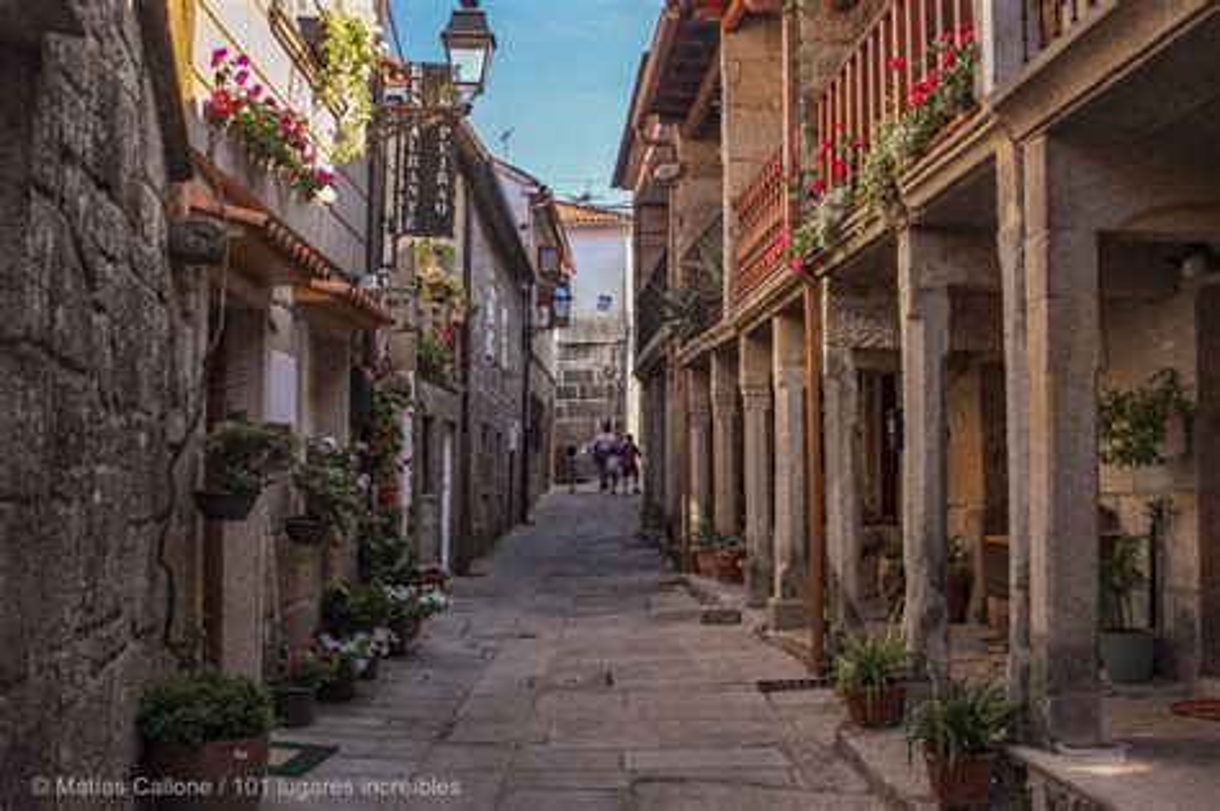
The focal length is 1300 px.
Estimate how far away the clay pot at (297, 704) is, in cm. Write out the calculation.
Opposite edges: (273, 704), (315, 704)
Real span ≈ 23.5 cm
Apparent span = 315 − 273 = 42 px
Depth = focal length × real span ÷ apparent span = 1300 × 23.5 ÷ 42 = 727.4 cm
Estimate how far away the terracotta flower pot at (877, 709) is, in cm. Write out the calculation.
Opposite edges: (842, 701), (904, 701)
Real span ≈ 31.4 cm
Apparent span = 904 − 842 = 62 px
Depth = focal length × real span ÷ apparent span = 1300 × 31.4 ÷ 62 = 658.4 cm
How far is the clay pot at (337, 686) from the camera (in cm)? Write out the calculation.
Opposite edges: (319, 688), (356, 688)
Real span ≈ 22.9 cm
Apparent span = 356 − 319 = 37 px
Depth = focal length × real span ÷ apparent span = 1300 × 22.9 ÷ 37 = 804.6 cm
